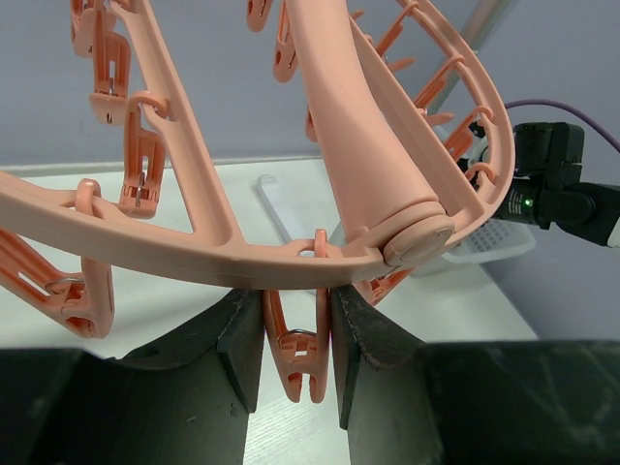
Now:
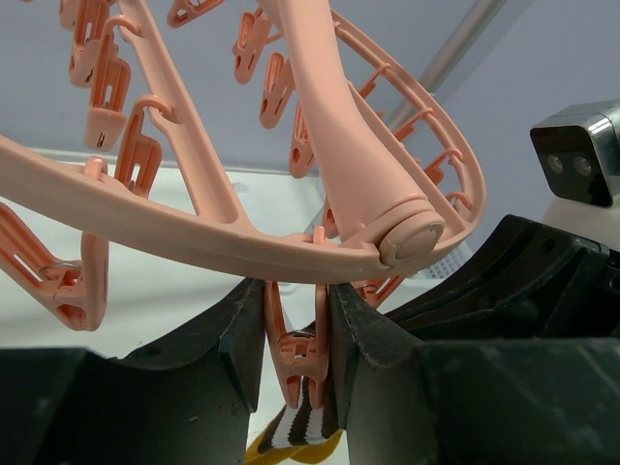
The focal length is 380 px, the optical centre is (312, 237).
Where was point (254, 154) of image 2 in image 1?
[276, 142]
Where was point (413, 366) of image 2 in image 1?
on the gripper
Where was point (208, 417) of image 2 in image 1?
on the gripper
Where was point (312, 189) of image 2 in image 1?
hidden
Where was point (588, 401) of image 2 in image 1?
on the gripper
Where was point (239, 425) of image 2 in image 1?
on the gripper
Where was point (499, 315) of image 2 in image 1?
moved
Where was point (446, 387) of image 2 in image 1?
on the gripper
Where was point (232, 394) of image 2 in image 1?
on the gripper
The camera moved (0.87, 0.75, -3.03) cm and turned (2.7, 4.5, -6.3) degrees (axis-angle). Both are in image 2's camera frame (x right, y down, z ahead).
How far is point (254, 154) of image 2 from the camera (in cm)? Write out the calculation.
Same point in image 1: (276, 142)
Lens distortion: small
Without the rotation = (276, 142) rotated by (-2.7, -4.5, 6.3) degrees = (256, 155)
Disparity in x = 256 - 254 = 2 px, too small to triangulate
Depth by eye ≈ 70.9 cm
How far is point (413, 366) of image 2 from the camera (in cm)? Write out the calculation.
Same point in image 1: it moves with the camera, so can't triangulate
Depth by eye ≈ 3.5 cm
